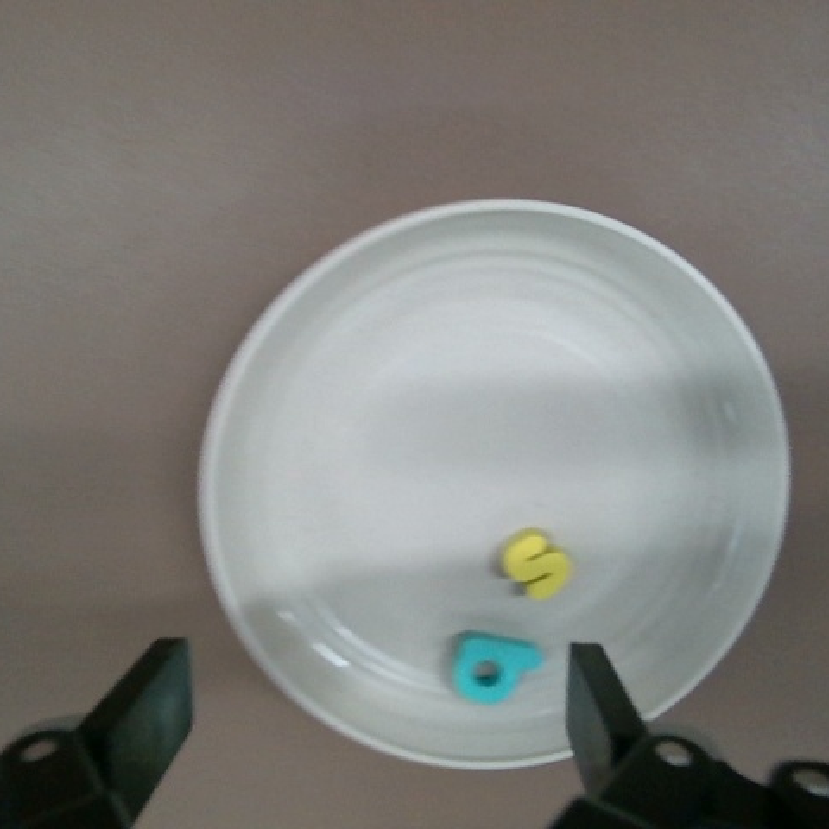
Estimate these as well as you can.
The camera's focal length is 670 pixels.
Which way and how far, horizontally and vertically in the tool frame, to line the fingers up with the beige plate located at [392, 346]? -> left 0.1 cm, then up 7.6 cm
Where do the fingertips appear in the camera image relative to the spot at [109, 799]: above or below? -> above
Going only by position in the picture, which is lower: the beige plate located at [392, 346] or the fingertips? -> the fingertips
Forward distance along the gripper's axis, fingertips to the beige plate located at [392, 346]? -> approx. 7.6 cm
